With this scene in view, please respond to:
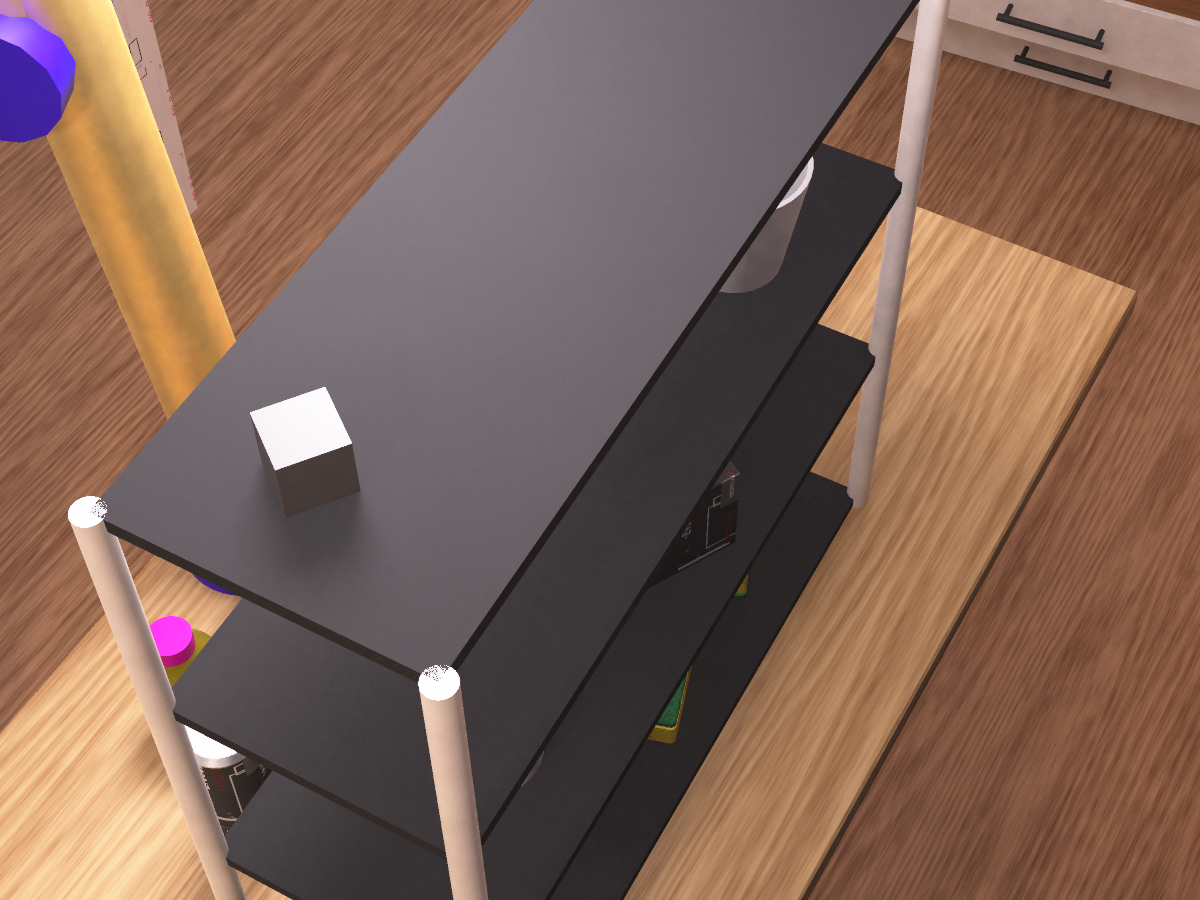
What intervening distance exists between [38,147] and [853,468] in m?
1.983

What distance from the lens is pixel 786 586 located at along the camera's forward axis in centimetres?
138.8

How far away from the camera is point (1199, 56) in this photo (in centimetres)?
268.5

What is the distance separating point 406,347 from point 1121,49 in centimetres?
207.8

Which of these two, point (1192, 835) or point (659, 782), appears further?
point (1192, 835)

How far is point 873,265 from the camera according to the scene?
1589 mm

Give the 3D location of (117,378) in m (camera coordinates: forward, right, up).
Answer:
(2.738, -0.674, 0.100)

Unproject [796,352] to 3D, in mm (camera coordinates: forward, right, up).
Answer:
(1105, 111, 55)

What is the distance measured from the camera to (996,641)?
8.067 feet

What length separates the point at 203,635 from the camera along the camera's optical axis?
1277 mm

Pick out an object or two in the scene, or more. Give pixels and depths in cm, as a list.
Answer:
- cube (306,451): 81.3 cm

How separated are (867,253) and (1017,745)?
0.972 metres

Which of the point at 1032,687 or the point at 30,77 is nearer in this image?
the point at 30,77

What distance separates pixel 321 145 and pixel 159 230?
191.1 cm

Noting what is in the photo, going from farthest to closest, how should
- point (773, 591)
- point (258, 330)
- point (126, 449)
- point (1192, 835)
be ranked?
point (126, 449)
point (1192, 835)
point (773, 591)
point (258, 330)

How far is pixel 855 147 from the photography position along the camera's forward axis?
118.25 inches

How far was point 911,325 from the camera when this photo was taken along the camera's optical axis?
1549mm

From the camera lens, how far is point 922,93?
1122 millimetres
